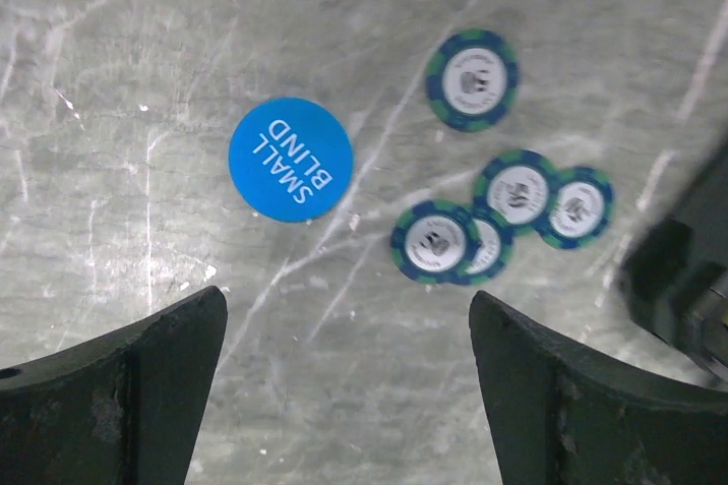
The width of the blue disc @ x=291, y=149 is 5 centimeters.
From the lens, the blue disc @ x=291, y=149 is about 18 centimeters away.
